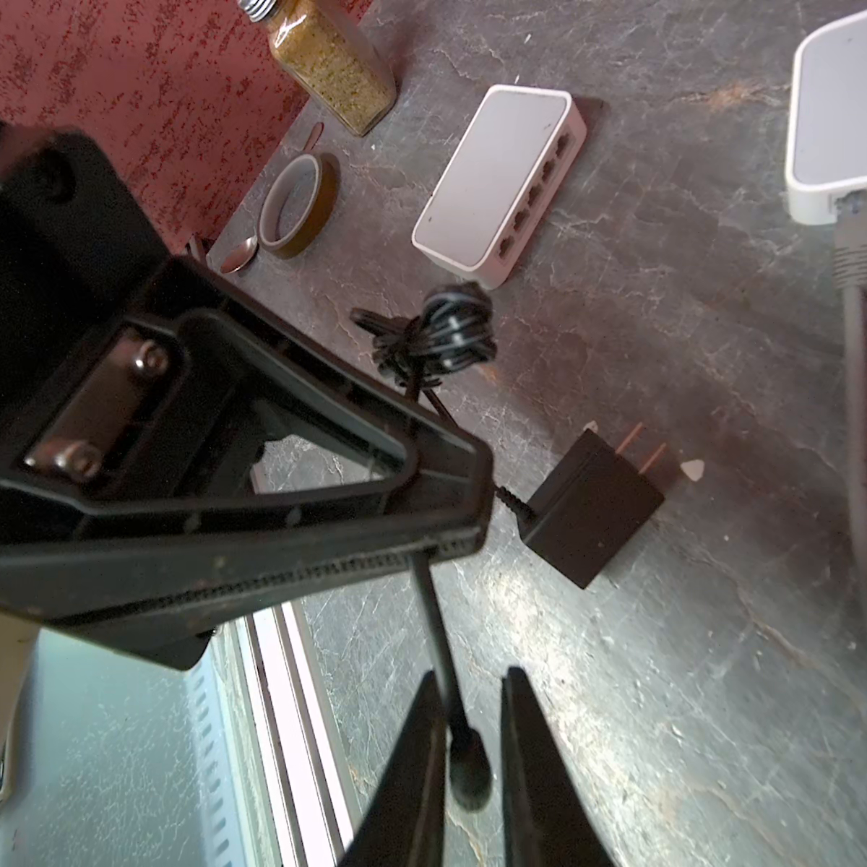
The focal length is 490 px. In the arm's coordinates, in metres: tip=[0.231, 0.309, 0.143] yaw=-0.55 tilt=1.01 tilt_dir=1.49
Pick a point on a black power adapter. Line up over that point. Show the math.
Black power adapter: at (594, 510)
Where the gripper would land: (651, 663)
Offset right in the picture ≈ -0.004 m
Offset up in the picture ≈ 0.052 m
Picture right, in the arm's axes = (cos(yaw), sin(yaw)) = (cos(-0.55), sin(-0.55)) = (0.853, -0.523)
Picture up, in the arm's axes = (-sin(yaw), cos(yaw)) = (0.523, 0.853)
Move = offset right * picture right + offset up * picture up = -0.004 * (0.853, -0.523) + 0.052 * (0.523, 0.853) = (0.024, 0.046) m
New position = tip + move = (0.231, 0.309) + (0.024, 0.046) = (0.255, 0.355) m
Distance to move = sqrt(0.024^2 + 0.046^2) = 0.052 m
Lined up to begin with (within 0.02 m)? 0.052 >= 0.02, so no
